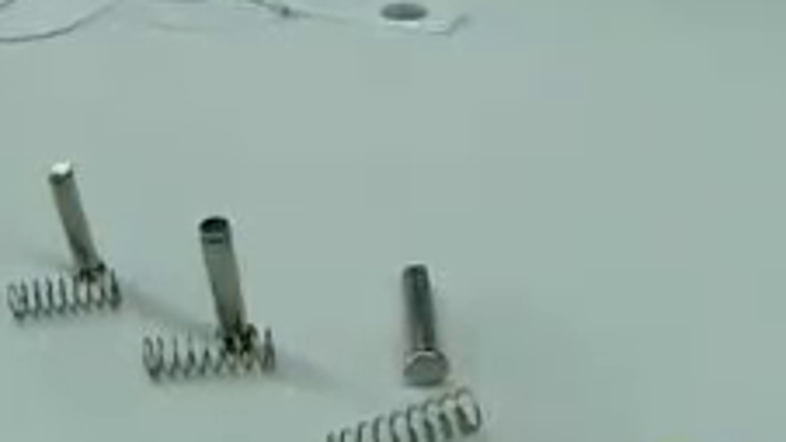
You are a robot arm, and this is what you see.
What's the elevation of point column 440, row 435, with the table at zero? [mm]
0 mm
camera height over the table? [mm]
213 mm
